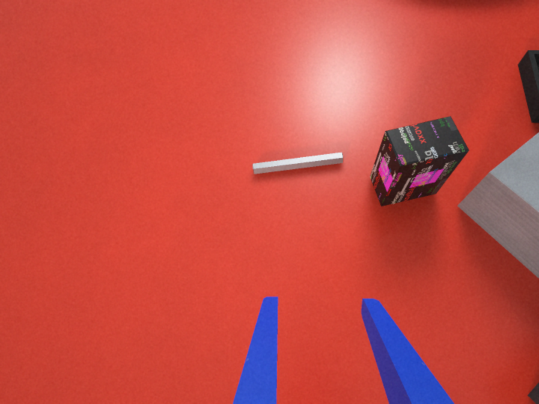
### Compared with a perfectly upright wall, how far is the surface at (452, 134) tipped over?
90°

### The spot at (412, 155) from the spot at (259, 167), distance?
11.0 cm

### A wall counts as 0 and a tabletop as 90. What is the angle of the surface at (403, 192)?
0°

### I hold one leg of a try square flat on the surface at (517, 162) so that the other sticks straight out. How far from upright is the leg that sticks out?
0°

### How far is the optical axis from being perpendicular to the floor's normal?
65°

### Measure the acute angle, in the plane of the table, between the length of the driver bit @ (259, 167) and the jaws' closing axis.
6°

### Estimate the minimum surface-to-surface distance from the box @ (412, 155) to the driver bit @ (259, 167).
2.2 cm

